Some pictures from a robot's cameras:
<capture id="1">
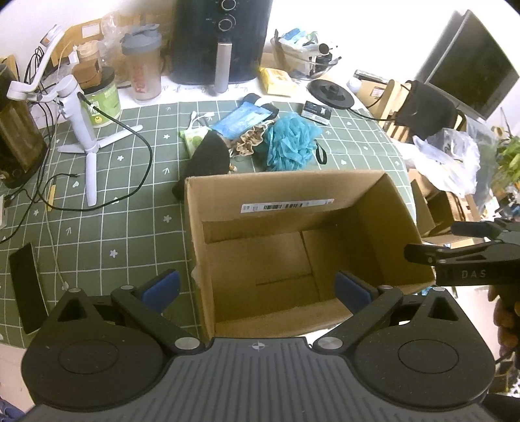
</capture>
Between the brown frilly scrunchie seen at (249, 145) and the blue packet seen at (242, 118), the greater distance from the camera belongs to the blue packet.
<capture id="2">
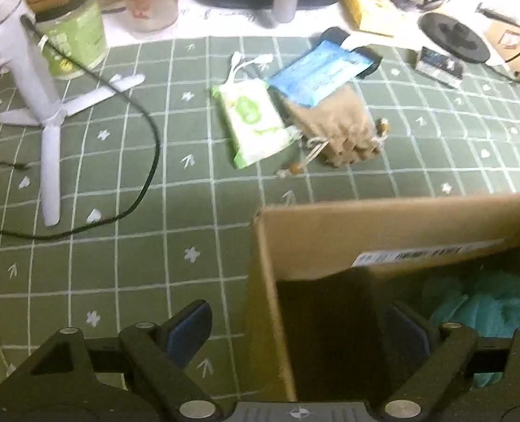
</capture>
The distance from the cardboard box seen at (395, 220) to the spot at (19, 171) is 38.8 centimeters.
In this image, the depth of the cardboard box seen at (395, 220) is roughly 16.2 centimeters.
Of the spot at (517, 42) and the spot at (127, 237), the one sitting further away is the spot at (517, 42).
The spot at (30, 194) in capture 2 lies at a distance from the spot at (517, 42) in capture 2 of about 135.0 centimeters.
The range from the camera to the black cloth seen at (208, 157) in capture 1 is 37.9 centimeters.
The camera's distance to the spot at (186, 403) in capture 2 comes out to 6.2 centimeters.
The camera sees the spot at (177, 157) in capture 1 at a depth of 44.3 centimeters.
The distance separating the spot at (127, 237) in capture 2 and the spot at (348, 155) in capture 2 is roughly 23.2 centimeters.
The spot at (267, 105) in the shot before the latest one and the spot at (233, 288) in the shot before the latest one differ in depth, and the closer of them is the spot at (233, 288) in the shot before the latest one.
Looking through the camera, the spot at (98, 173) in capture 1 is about 39.3 centimeters away.
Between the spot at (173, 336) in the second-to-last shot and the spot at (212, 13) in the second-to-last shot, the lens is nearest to the spot at (173, 336) in the second-to-last shot.
